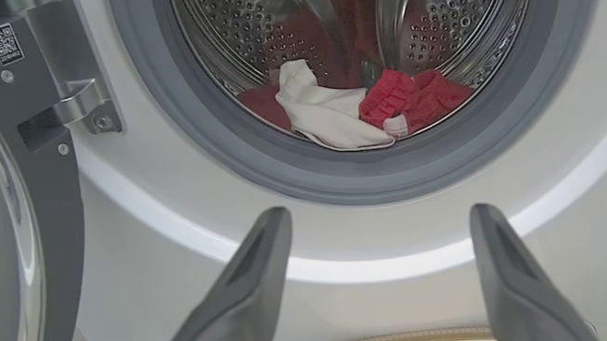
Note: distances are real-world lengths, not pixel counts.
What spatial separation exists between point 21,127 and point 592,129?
0.40 m

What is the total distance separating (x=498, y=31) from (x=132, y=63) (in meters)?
0.28

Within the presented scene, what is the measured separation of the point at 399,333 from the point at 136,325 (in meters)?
0.27

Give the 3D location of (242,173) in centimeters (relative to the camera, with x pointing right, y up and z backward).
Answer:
(-4.9, -0.3, -38.9)

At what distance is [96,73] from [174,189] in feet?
0.34

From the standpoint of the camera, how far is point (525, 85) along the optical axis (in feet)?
1.07

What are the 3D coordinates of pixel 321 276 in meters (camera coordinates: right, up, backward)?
(0.018, -0.100, -0.431)

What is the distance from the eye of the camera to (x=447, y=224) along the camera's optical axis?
0.40 m

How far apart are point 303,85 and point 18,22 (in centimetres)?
20.5

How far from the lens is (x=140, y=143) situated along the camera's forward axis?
0.37m

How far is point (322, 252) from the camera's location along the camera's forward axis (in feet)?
1.38

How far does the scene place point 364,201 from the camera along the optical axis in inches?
15.63

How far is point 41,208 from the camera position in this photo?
0.943 feet

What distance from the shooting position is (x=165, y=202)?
15.45 inches

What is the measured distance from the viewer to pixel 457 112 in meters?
0.36

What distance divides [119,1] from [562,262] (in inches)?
16.92

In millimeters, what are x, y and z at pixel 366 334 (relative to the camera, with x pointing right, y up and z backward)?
(65, -169, -465)

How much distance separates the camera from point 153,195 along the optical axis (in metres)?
0.39
